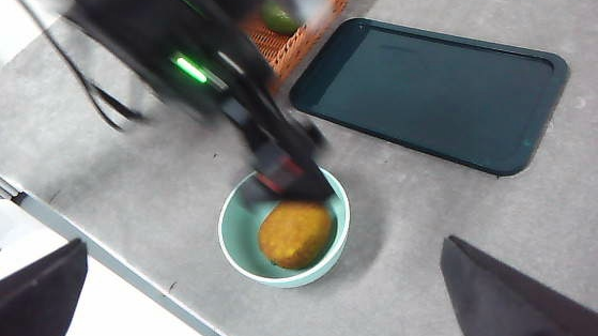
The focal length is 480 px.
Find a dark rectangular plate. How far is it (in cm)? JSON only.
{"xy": [427, 90], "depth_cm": 53.3}
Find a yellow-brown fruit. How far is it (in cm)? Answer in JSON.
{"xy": [293, 235], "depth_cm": 42.5}
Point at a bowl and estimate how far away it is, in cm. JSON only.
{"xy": [235, 246], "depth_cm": 43.6}
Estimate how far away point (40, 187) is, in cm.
61.7
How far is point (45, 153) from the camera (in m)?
0.655
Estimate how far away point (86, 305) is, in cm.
49.5
